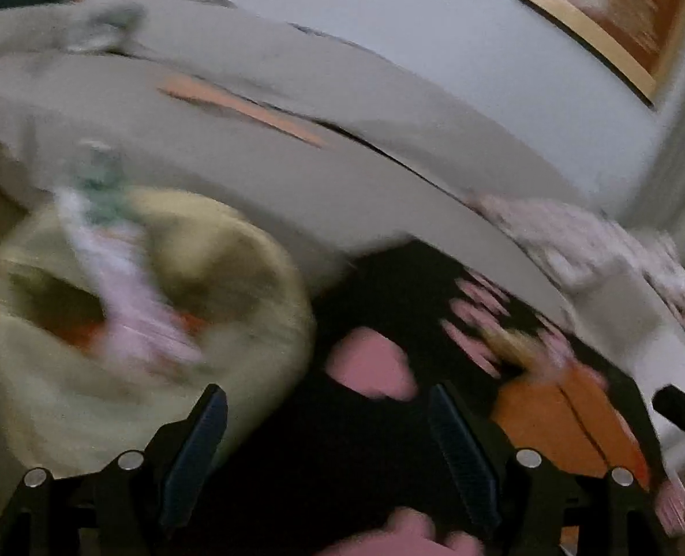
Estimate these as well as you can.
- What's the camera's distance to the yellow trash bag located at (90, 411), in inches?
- It's roughly 5.2 inches from the lens.
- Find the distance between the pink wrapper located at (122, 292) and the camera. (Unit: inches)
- Around 7.8 inches.
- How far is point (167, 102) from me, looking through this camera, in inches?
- About 27.2 inches.
